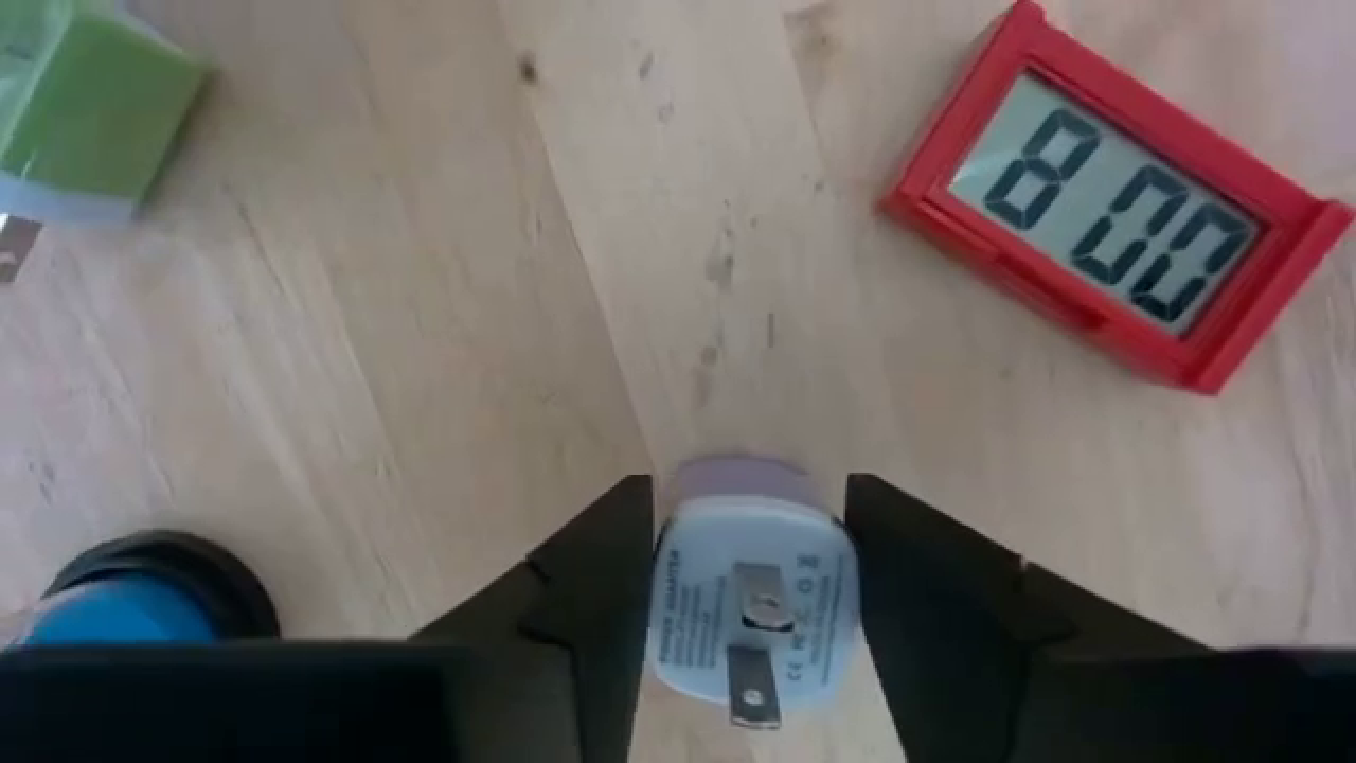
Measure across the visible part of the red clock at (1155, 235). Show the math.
True span ≈ 6.2 cm
Edge pixels: (945, 99), (1277, 314)
Span in pixels = √((1277 − 945)² + (314 − 99)²) = 396 px
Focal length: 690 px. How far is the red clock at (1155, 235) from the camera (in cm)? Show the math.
Depth = focal length × true span ÷ span in pixels = 690 × 6.2 ÷ 396 = 10.8 cm
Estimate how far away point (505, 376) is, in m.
0.129
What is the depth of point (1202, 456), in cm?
12.5
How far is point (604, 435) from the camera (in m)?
0.129
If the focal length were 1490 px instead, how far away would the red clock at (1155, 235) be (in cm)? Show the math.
Depth = focal length × true span ÷ span in pixels = 1490 × 6.2 ÷ 396 = 23.3 cm
